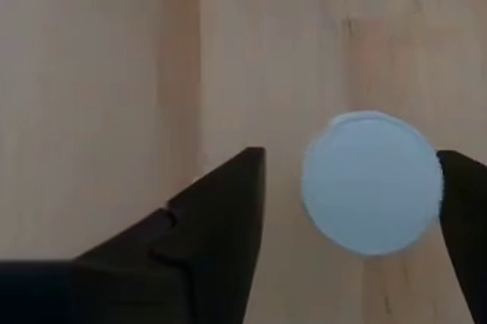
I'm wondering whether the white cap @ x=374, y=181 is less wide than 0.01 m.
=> No.
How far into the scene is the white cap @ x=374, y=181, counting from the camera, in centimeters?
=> Approximately 8.6 cm.
